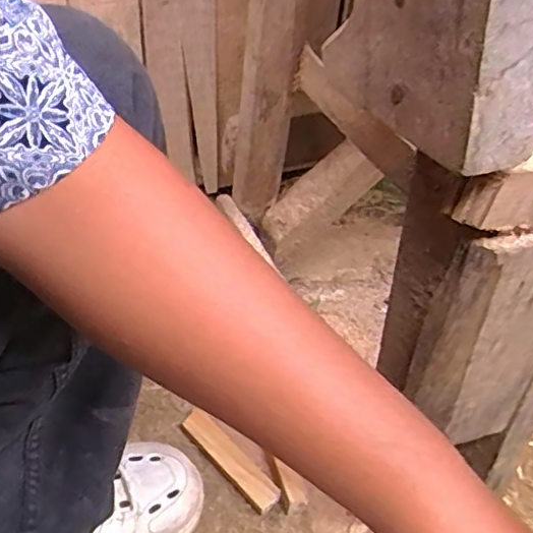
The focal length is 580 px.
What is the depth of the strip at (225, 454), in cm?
59.3
